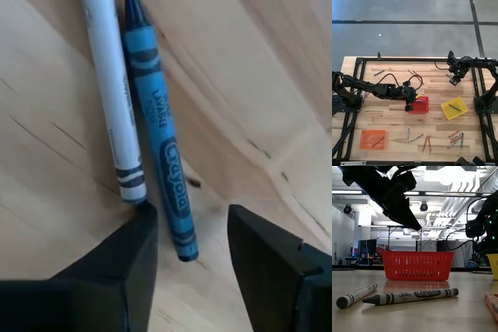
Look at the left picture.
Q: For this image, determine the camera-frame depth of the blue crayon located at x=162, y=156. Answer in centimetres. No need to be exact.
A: around 9 cm
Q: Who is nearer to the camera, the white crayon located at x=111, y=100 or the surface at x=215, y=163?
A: the white crayon located at x=111, y=100
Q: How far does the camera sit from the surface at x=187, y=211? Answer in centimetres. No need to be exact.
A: around 10 cm
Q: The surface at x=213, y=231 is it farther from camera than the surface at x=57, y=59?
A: yes
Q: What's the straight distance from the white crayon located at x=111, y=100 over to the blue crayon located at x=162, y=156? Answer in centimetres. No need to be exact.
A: around 2 cm
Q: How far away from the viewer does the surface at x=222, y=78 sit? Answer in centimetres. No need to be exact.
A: around 9 cm
